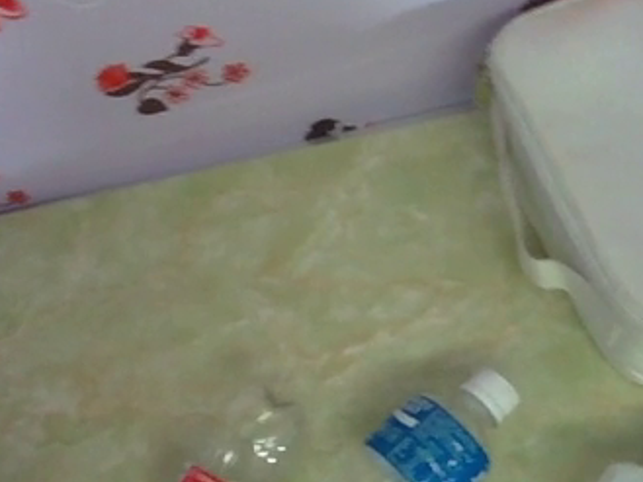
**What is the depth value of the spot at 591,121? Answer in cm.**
I'd estimate 50.6 cm.

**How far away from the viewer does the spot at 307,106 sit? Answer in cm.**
About 64.0 cm.

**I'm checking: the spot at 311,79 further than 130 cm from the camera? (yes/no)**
No

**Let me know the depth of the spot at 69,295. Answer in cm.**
I'd say 61.6 cm.

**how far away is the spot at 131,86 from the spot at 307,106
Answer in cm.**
Estimated: 14.3 cm.

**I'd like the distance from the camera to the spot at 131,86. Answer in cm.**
About 59.2 cm.

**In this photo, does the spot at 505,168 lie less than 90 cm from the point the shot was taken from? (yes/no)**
Yes

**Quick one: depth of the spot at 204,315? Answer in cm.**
Around 58.6 cm.

